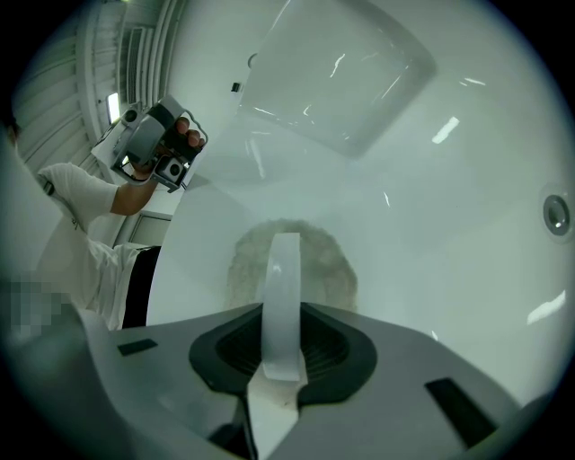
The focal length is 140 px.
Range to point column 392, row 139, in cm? Depth: 28.7 centimeters.
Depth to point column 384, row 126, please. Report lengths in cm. Maybe 29.8 centimeters.
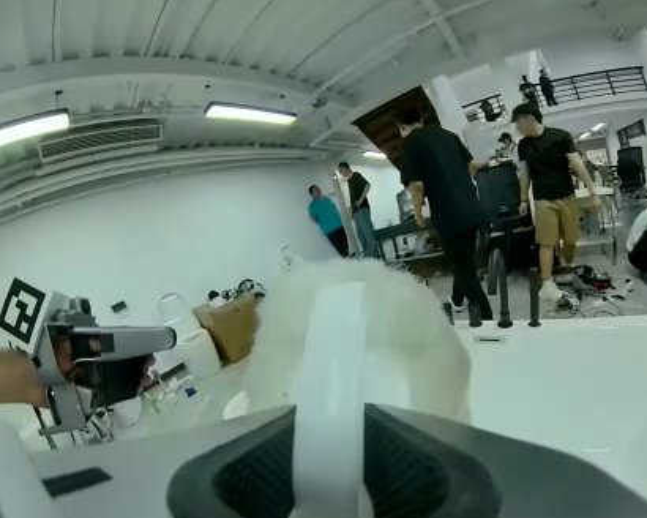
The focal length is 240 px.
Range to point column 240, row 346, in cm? Depth: 243.1 centimeters.
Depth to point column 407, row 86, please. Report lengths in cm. Maybe 273.8 centimeters.
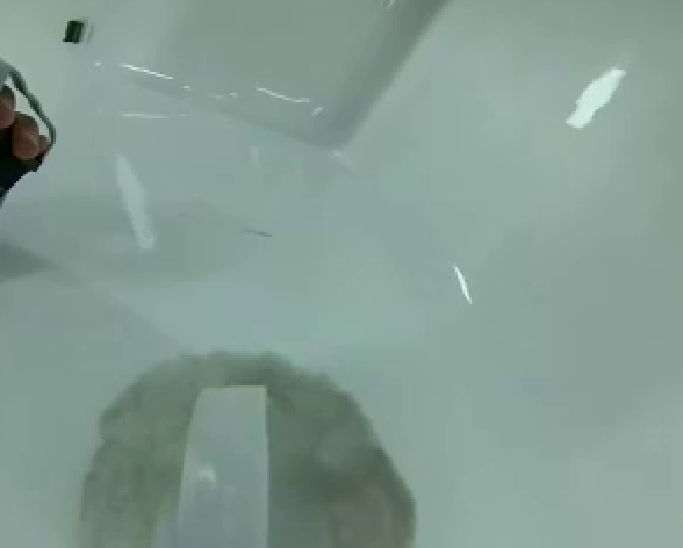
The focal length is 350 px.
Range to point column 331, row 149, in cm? Depth: 64.6 centimeters.
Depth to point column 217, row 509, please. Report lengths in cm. Maybe 7.7 centimeters.
